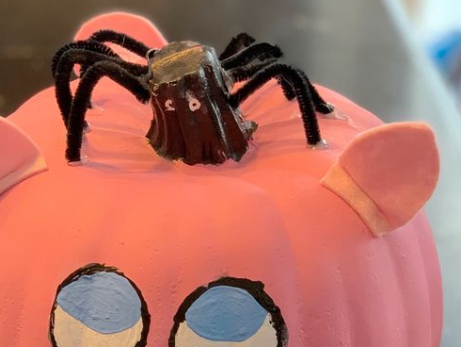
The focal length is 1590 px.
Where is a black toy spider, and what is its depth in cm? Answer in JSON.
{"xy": [183, 91], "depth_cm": 77.1}
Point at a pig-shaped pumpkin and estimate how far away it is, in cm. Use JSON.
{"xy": [187, 296], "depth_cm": 74.6}
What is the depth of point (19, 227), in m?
0.78
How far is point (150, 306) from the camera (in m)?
0.75
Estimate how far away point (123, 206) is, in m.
0.76
